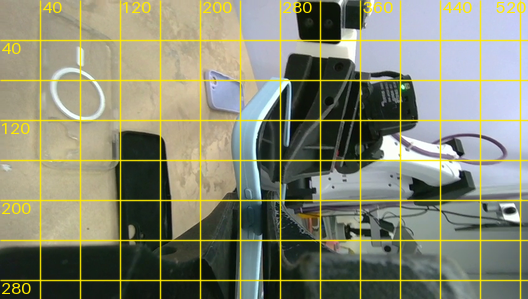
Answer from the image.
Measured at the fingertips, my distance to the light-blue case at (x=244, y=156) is 4.0 centimeters.
